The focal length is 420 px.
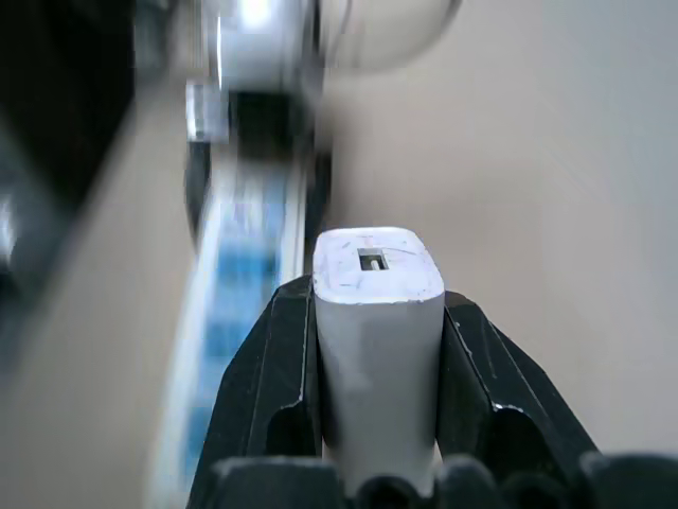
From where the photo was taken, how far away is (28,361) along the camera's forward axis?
0.200 meters

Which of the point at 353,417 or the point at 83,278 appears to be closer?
the point at 353,417

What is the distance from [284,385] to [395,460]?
3.2 centimetres

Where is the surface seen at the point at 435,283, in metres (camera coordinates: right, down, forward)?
(0.017, 0.005, 0.071)

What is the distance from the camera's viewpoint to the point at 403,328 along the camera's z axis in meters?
0.068

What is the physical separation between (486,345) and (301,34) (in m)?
0.174

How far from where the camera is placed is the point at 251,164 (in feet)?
0.780

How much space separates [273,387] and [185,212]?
221 millimetres

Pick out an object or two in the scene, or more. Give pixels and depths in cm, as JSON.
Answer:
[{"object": "charger", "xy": [375, 319], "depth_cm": 6.7}]

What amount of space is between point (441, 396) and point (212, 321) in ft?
0.457

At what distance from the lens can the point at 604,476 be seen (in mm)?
49

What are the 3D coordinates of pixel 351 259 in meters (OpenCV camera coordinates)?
(0.003, 0.001, 0.079)

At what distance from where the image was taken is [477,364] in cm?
6.5

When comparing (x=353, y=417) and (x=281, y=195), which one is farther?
(x=281, y=195)

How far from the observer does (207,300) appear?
19.8cm

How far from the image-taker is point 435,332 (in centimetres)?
7.1

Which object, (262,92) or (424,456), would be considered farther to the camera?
(262,92)

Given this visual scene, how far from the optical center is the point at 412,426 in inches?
2.96
